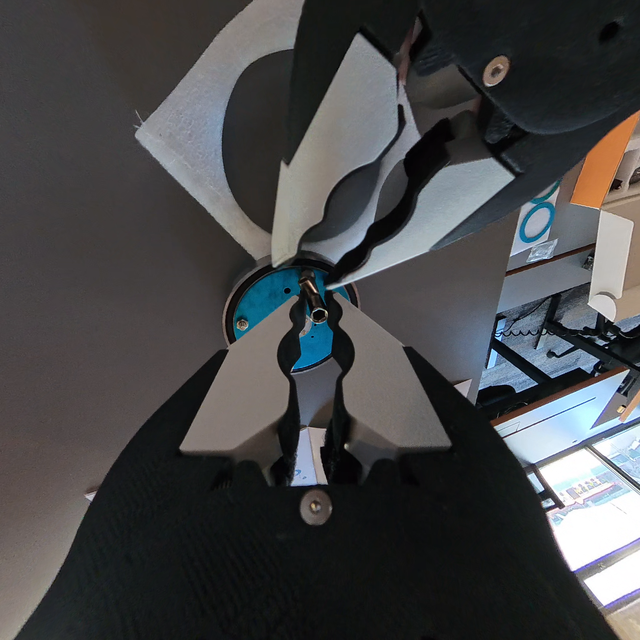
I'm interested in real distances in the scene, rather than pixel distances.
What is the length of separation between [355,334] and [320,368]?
5.88 inches

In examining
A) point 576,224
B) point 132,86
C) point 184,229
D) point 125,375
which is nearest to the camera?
point 132,86

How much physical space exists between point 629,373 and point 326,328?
2.733m

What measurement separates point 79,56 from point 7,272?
4.44 inches

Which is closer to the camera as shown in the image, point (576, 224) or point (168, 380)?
point (168, 380)

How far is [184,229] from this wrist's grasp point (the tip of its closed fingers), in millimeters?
88

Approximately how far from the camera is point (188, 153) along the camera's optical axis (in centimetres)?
13.8

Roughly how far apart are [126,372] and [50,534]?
218 mm

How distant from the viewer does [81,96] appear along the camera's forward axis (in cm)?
11.9

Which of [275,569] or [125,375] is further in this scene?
[125,375]

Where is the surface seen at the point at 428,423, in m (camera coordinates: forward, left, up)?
(0.070, -0.028, -0.027)

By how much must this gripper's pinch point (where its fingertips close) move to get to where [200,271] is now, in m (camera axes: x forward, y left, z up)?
(0.019, 0.075, 0.018)

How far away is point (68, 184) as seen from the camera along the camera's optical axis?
0.436 feet

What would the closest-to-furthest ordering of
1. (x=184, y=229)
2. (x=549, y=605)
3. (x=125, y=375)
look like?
(x=549, y=605)
(x=184, y=229)
(x=125, y=375)

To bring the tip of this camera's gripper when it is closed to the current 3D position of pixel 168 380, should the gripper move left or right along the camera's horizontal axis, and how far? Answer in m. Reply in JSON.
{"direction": "left", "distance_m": 0.115}

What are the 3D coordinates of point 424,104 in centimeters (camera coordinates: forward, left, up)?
(15.6, -6.1, 12.5)

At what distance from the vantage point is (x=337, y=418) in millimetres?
78

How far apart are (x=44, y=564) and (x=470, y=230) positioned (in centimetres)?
48.6

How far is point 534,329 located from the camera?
7.763 feet

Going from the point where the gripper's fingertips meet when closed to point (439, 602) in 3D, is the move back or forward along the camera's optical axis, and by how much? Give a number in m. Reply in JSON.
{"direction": "back", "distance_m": 0.114}

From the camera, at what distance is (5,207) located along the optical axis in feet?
0.429

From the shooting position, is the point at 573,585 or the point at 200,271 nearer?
the point at 573,585

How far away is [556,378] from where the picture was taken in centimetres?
154.5

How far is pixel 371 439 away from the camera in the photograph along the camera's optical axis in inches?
2.63

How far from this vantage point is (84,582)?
0.044 metres

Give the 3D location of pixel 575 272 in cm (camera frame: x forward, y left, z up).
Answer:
(101.3, -96.3, 18.1)

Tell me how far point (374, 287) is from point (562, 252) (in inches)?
43.10
